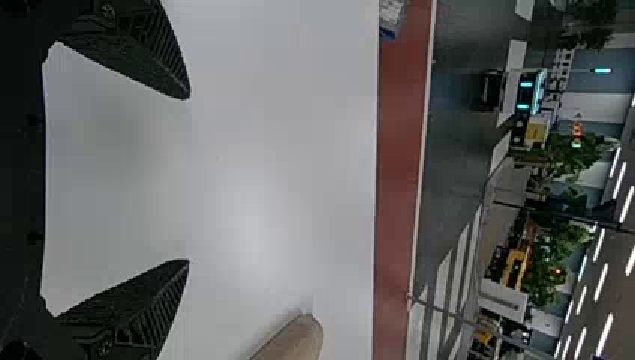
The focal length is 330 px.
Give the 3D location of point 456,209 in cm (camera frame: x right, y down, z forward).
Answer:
(182.5, 40.3, 426.9)

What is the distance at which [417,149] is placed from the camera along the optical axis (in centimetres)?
284.6

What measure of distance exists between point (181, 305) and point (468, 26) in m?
3.883

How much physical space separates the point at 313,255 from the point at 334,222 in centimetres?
5.3

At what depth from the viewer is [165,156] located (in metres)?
0.233

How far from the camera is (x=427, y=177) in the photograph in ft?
10.386

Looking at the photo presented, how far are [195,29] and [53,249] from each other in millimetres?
170

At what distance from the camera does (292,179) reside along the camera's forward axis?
351 millimetres

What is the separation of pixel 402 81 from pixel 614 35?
41.953 ft

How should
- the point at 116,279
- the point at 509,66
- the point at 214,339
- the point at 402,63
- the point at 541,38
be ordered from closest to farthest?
the point at 116,279 → the point at 214,339 → the point at 402,63 → the point at 509,66 → the point at 541,38

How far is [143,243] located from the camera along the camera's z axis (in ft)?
0.763

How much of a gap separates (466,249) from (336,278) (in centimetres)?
546.9

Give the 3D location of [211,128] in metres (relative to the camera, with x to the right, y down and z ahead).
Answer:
(-0.085, -0.040, 0.259)

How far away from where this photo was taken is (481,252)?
638.5 centimetres

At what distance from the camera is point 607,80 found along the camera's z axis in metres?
10.532

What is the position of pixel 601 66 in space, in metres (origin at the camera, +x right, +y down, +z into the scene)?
(9.418, -3.714, 10.668)

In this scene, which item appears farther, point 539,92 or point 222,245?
point 539,92

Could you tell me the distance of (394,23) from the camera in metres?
1.828

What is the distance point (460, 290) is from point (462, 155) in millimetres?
2717

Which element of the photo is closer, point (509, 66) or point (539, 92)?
point (539, 92)

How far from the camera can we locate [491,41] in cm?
423.8

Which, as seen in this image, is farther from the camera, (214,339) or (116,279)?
(214,339)

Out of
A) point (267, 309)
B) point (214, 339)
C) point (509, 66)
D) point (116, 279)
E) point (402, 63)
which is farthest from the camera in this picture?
point (509, 66)
